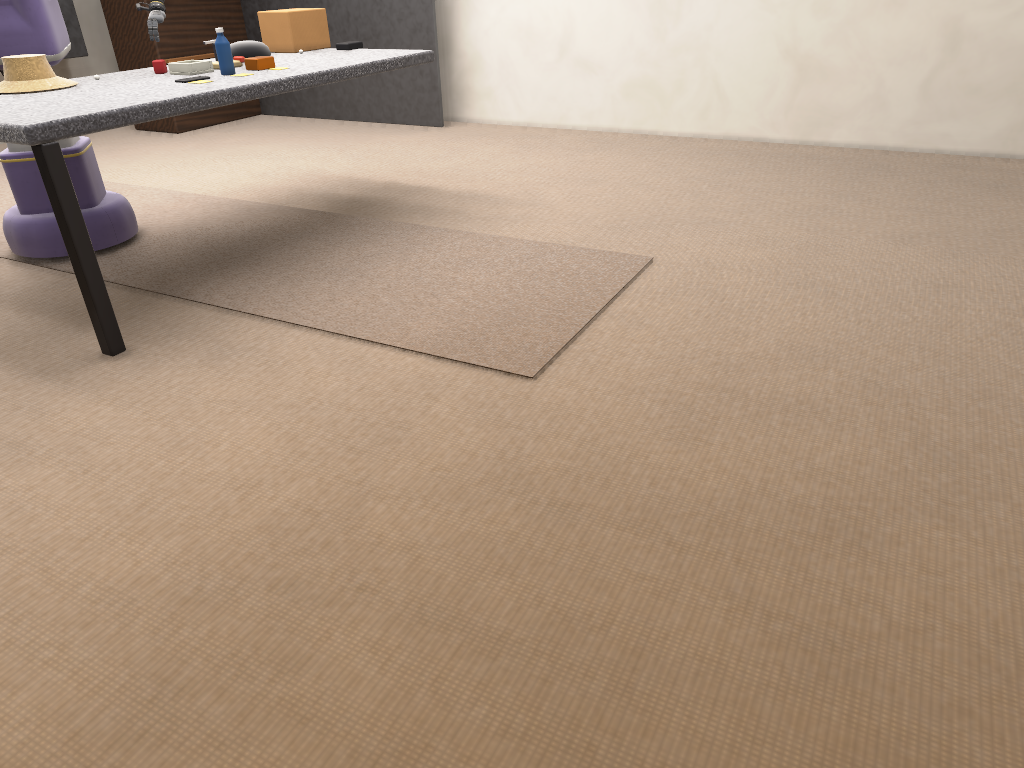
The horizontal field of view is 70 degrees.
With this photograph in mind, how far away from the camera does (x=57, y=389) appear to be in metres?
2.368

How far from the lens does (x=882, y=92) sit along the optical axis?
4.767 metres

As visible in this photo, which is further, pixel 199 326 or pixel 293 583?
pixel 199 326

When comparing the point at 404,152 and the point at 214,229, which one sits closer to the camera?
the point at 214,229

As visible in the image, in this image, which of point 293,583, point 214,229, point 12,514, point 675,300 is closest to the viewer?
point 293,583

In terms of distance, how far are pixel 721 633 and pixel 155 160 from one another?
537.0 centimetres

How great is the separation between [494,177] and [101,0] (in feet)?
12.855

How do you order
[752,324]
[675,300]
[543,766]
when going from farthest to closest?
[675,300] → [752,324] → [543,766]

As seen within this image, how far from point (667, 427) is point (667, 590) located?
62.8 centimetres

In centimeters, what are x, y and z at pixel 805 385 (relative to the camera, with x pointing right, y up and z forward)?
(89.8, -0.5, 224.2)

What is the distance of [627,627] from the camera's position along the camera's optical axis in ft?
4.744

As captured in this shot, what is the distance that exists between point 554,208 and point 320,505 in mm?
2590

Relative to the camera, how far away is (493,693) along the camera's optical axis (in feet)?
4.343

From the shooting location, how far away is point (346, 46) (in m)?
3.931

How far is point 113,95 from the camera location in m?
2.668

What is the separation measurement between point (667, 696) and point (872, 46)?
4.778 metres

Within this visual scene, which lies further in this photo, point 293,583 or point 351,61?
point 351,61

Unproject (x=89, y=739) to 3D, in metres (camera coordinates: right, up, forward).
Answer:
(-0.731, -0.615, 1.269)

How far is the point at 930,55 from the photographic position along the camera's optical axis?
4.560 metres

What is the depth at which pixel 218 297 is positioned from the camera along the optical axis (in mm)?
2982

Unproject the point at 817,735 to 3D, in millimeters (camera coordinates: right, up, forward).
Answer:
(514, -591, 1233)

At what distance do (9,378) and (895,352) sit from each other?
293.8 centimetres

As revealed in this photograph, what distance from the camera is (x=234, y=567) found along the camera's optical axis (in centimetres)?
162.8
